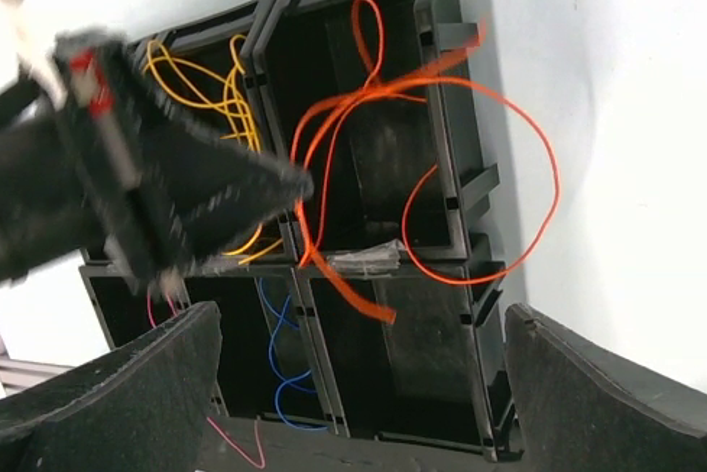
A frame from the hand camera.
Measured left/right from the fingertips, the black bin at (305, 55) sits 0.039 meters to the left.
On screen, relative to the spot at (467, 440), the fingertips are higher.
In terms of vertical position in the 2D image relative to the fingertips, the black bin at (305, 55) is further up.
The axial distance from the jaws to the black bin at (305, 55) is 0.259 meters.
